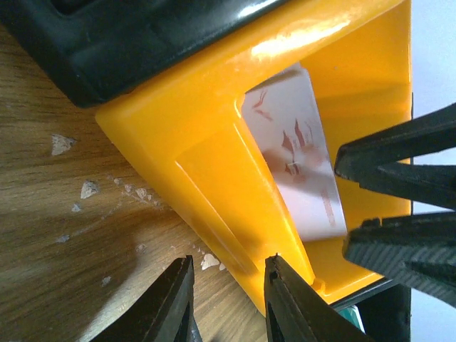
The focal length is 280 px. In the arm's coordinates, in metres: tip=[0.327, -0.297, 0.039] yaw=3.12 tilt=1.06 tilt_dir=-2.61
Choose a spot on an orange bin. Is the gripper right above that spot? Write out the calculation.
Orange bin: pixel (179, 128)
Going straight down, the gripper lands at: (229, 274)
Gap right in the picture: about -0.036 m
Gap up in the picture: about 0.043 m
Picture right, in the arm's axes = (cos(yaw), sin(yaw)) = (cos(3.12), sin(3.12)) = (-1.000, 0.022)
Picture up, in the arm's axes = (-sin(yaw), cos(yaw)) = (-0.022, -1.000)
Move = gap right * picture right + gap up * picture up = -0.036 * (-1.000, 0.022) + 0.043 * (-0.022, -1.000) = (0.035, -0.044) m
Goal = tip + move = (0.327, -0.297) + (0.035, -0.044) = (0.362, -0.341) m
Distance to move = sqrt(0.035^2 + (-0.044)^2) = 0.056 m
Lined up (within 0.02 m)? 0.056 >= 0.02, so no
